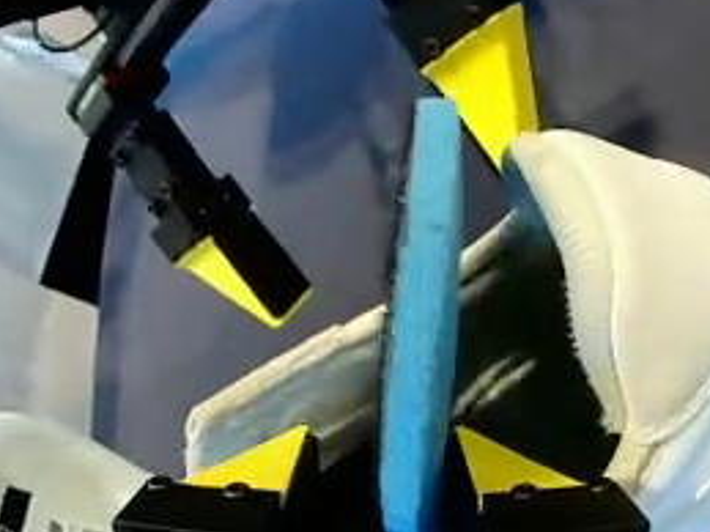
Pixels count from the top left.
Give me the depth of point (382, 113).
Approximately 31.0 centimetres.
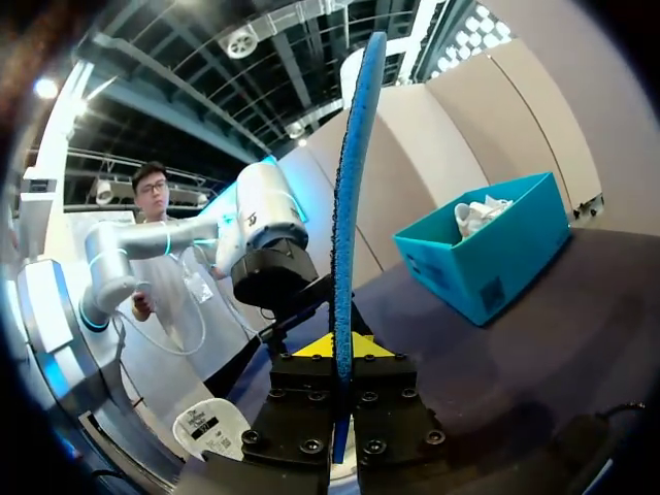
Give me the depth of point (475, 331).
Approximately 27.3 centimetres.
